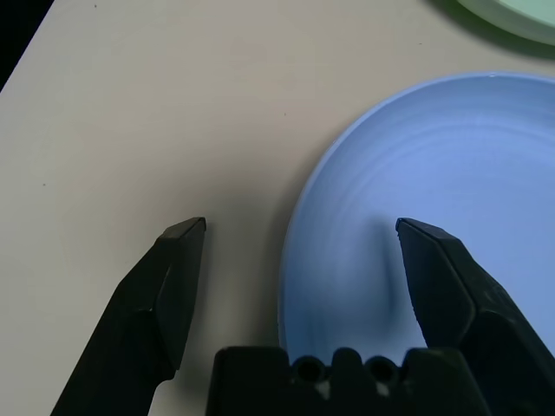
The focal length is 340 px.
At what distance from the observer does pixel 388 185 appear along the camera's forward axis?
15.4 cm

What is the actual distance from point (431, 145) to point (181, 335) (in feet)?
0.440

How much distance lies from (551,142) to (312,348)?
147 millimetres

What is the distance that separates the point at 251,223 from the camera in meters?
0.148

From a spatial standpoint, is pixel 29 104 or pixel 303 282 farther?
pixel 29 104

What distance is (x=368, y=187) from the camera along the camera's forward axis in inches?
5.95

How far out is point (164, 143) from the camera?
157mm

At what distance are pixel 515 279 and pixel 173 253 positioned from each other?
0.144 m

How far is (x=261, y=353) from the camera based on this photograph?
0.062 metres

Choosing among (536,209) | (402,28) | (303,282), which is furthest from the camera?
(402,28)

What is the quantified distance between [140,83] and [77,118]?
33 mm

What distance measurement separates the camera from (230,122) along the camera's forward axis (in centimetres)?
16.1

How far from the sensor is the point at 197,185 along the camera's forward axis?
0.152m

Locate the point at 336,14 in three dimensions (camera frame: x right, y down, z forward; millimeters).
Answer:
(31, -104, 182)

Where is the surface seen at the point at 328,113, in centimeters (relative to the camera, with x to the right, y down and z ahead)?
(2.4, -4.6, 16.5)

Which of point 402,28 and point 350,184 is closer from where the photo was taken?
point 350,184

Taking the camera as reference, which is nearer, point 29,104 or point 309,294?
point 309,294

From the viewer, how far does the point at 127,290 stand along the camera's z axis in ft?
0.264

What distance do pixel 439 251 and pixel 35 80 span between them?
0.190 meters

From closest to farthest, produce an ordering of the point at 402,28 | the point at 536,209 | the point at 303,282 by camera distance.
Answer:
the point at 303,282
the point at 536,209
the point at 402,28

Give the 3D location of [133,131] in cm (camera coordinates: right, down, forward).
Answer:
(-6.7, -3.6, 15.8)

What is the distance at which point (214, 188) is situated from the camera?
0.498ft

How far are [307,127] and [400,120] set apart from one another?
4.2 cm
